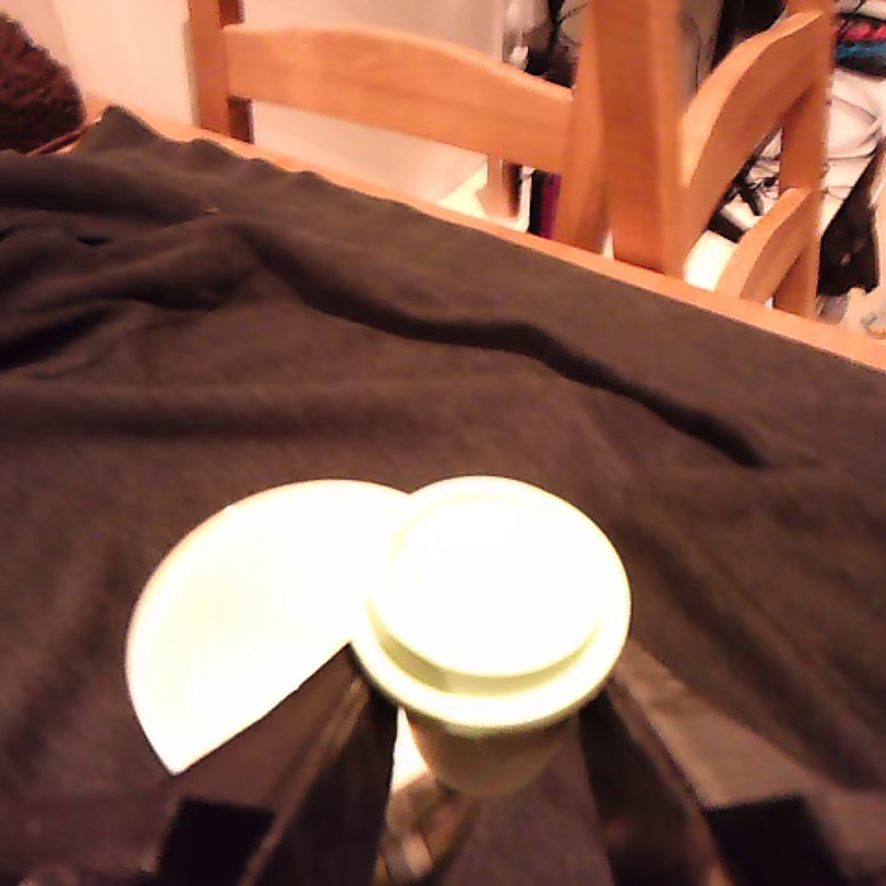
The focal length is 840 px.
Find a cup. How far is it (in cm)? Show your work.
Position in the image: (495, 617)
Edges: (373, 587), (603, 682)
Span in pixels = √((603 - 373)² + (682 - 587)²) = 249 px
Physical span ≈ 2.9 cm
Depth = focal length · physical span / span in pixels = 840 · 2.9 / 249 = 9.8 cm
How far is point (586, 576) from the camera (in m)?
0.103
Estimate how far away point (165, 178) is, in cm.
44.9
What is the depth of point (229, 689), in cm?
21.1
